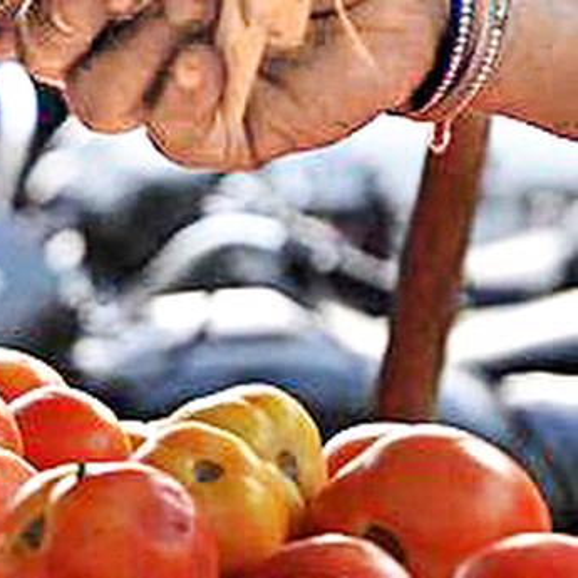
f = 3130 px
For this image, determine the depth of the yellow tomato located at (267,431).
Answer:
It's 1.28 meters away.
